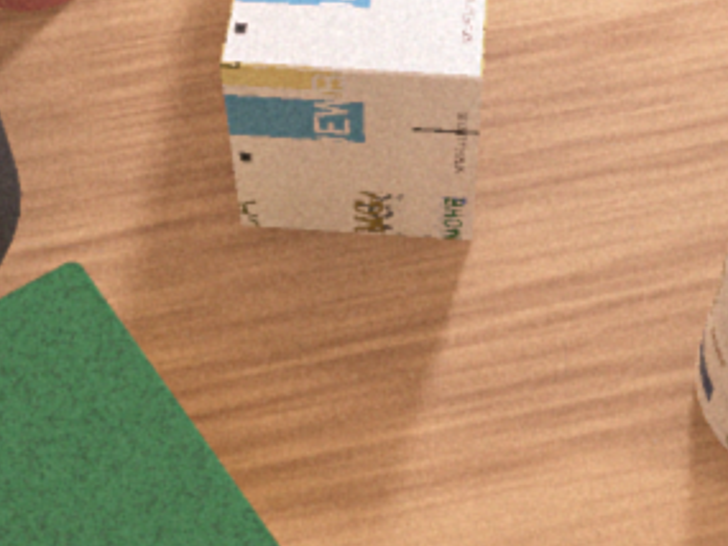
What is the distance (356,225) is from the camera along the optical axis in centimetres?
44.4

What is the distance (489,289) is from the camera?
0.44 m

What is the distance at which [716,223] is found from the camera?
1.467 ft

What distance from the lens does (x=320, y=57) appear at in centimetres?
39.1

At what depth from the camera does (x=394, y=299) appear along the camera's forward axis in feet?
1.43
